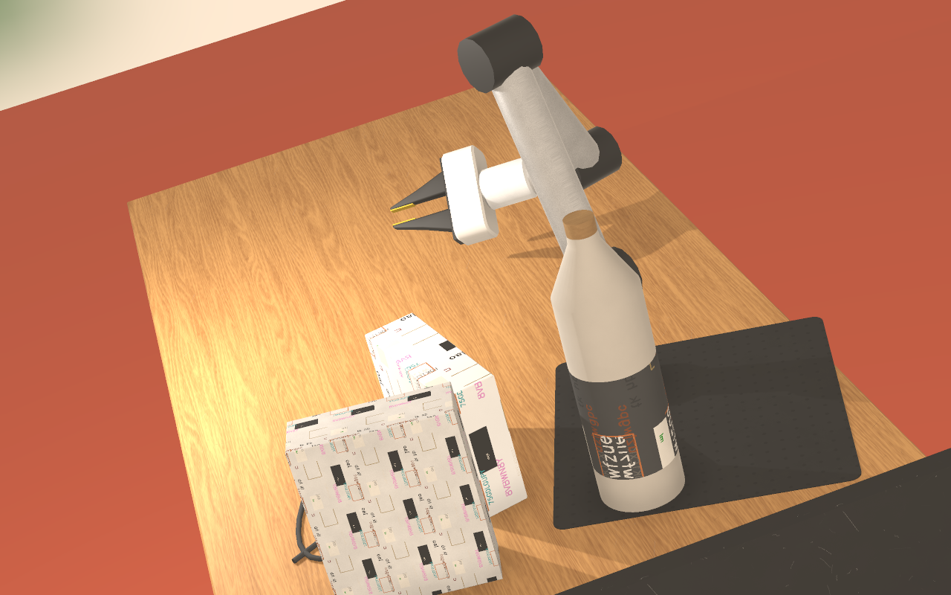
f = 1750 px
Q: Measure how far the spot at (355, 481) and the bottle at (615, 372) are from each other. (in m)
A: 0.27
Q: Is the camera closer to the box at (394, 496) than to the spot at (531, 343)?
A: yes
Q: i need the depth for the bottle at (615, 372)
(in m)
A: 1.67
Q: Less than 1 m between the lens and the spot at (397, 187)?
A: no
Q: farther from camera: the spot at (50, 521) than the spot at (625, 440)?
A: yes
